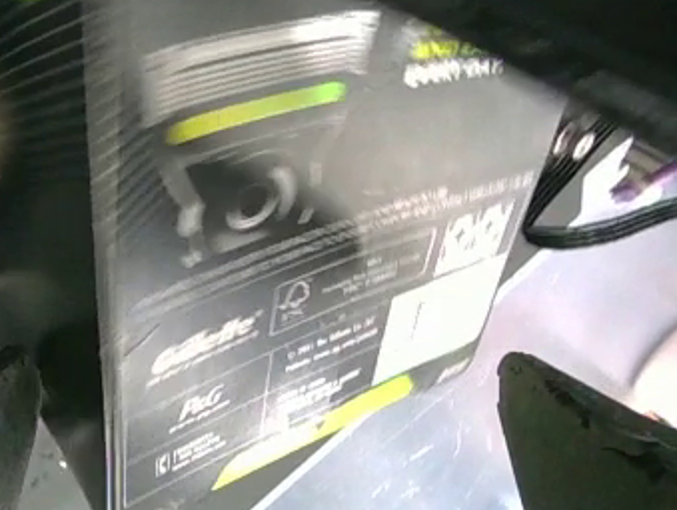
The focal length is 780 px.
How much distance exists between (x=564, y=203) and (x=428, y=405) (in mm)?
106

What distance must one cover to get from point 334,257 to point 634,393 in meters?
0.536

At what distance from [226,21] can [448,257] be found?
79 mm

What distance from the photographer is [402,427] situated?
341 millimetres

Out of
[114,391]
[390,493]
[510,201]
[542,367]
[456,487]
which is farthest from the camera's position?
[456,487]

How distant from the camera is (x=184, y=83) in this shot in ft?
0.303

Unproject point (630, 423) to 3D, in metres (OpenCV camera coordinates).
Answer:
(0.039, 0.023, 0.108)

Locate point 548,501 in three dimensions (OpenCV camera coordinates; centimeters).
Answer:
(3.3, 3.9, 12.5)

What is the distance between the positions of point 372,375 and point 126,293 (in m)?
0.071

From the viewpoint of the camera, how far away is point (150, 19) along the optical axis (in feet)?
0.280

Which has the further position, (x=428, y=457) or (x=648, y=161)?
(x=428, y=457)

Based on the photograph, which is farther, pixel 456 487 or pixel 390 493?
pixel 456 487

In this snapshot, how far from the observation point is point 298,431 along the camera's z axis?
0.157 m

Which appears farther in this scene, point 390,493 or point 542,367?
point 390,493

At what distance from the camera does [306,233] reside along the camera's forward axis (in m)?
0.122

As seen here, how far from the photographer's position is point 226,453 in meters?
0.144

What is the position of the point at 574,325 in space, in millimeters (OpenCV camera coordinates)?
(127, 38, 430)

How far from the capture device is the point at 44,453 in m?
0.192

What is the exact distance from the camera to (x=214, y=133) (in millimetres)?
99

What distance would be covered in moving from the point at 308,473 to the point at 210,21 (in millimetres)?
241

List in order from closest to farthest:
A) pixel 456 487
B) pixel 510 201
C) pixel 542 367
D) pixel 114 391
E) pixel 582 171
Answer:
pixel 114 391 < pixel 542 367 < pixel 510 201 < pixel 582 171 < pixel 456 487

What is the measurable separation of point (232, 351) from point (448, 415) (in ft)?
0.863

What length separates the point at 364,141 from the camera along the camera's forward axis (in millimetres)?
119
